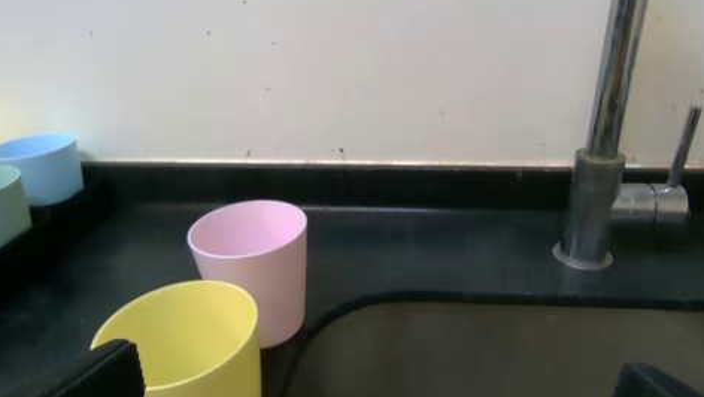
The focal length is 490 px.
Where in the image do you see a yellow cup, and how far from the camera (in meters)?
(181, 366), 0.273 meters

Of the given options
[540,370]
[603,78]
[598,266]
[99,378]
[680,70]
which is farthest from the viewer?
[680,70]

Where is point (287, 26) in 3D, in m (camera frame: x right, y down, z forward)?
(-0.060, -0.160, 0.459)

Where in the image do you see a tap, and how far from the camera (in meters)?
[613,111], 0.346 meters

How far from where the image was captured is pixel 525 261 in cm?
41.1

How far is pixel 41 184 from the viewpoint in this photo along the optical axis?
47.2 centimetres

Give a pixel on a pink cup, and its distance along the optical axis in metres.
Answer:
[249, 267], 0.298 metres

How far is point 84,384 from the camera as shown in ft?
0.271

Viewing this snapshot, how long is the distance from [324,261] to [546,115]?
252 millimetres

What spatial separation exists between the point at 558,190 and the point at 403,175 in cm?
15.4

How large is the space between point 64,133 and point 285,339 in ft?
1.206

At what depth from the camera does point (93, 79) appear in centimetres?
51.0

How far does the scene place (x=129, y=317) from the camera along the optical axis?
25.2 centimetres

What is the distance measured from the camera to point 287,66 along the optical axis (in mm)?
475

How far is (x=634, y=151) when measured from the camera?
46.9 cm

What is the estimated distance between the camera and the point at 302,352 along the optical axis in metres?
0.337

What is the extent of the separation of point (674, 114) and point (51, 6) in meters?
0.605

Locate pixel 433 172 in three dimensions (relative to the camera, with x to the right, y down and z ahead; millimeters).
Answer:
(82, -26, 485)

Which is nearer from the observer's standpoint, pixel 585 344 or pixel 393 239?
pixel 585 344

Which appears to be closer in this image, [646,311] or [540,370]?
[540,370]
